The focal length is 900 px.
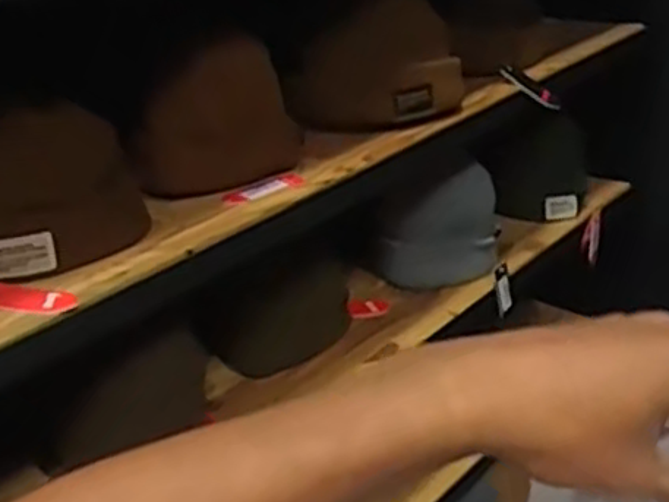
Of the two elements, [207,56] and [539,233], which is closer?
[207,56]

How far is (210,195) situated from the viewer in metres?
0.726

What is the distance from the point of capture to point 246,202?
2.339 ft

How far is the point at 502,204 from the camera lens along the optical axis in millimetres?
1096

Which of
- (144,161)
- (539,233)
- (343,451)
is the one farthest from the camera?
(539,233)

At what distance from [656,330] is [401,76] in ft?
1.725

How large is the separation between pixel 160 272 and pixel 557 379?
13.75 inches

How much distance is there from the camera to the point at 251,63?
2.450ft

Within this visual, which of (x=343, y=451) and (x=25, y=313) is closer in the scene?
(x=343, y=451)

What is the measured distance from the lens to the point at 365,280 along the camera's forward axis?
3.396 feet

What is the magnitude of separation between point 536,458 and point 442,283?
69.1 cm

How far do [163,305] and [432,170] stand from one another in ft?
1.379

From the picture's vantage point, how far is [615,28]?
3.694ft

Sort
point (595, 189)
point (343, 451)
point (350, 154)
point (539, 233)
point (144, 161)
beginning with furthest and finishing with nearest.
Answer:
1. point (595, 189)
2. point (539, 233)
3. point (350, 154)
4. point (144, 161)
5. point (343, 451)

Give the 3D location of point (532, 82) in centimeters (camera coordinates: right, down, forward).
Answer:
(21.1, -18.0, 97.1)

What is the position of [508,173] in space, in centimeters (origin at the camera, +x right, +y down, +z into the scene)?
(20.6, -9.2, 107.9)

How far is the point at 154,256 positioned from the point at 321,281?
30.1 cm

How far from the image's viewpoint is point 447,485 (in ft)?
3.464

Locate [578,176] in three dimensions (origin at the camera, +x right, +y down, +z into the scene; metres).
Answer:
(0.304, -0.093, 1.140)

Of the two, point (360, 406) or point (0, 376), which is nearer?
point (360, 406)

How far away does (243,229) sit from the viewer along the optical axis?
2.288ft

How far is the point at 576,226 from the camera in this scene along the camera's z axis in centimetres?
115.9

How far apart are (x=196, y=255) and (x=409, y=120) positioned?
0.278m
